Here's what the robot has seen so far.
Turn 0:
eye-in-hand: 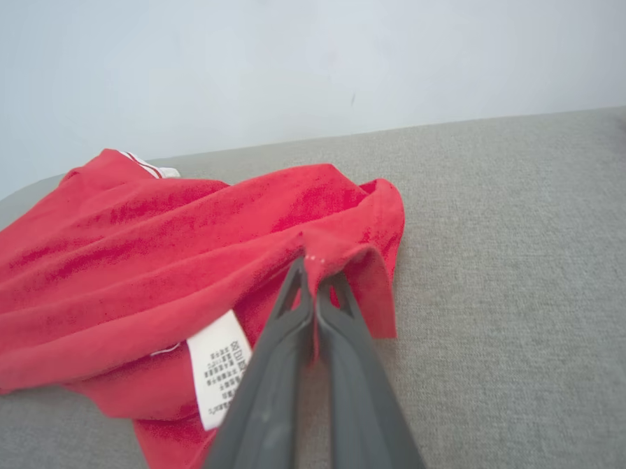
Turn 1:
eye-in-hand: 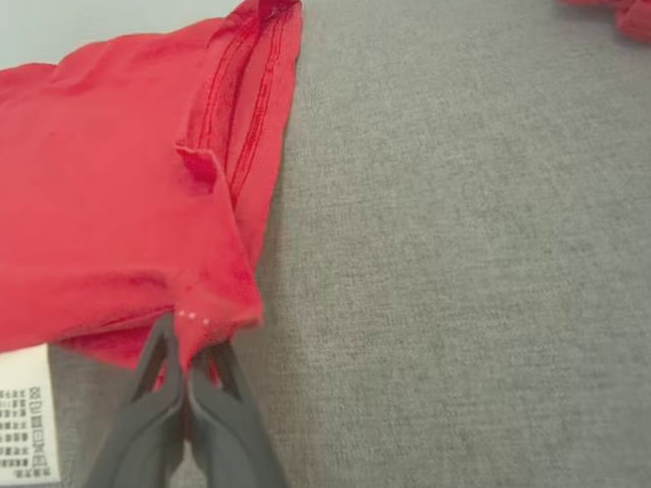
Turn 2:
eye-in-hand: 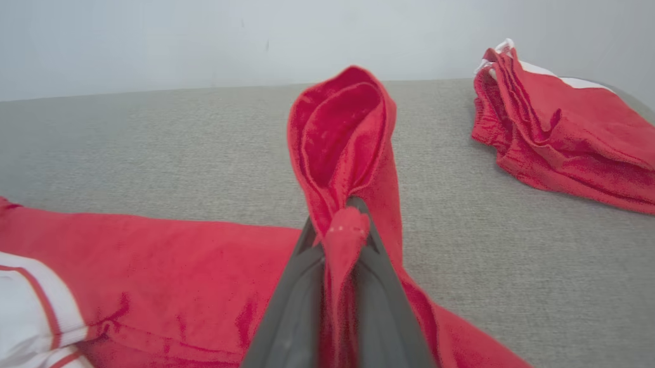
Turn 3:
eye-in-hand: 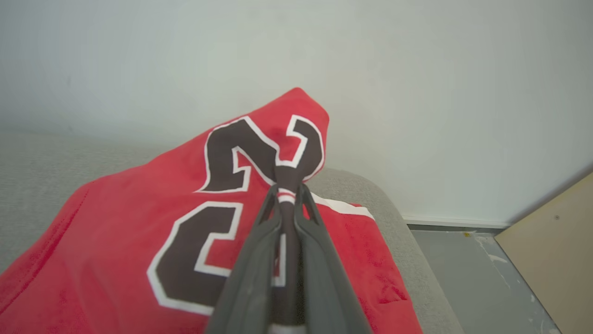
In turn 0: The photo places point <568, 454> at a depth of 122 millimetres.
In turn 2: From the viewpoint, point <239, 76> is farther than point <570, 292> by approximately 388 millimetres.
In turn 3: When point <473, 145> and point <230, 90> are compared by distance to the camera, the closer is point <230, 90>.
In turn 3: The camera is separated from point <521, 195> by 734 millimetres.
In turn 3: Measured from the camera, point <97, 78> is 326 millimetres away.
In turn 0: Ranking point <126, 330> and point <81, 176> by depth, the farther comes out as point <81, 176>.
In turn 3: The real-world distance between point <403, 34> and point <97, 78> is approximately 467 millimetres.
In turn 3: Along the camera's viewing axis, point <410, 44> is 358 millimetres out.
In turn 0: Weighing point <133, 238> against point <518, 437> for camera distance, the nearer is point <518, 437>.
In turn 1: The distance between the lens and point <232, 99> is 239 millimetres.
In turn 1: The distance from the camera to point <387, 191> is 200 millimetres.
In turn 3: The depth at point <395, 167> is 552 millimetres.
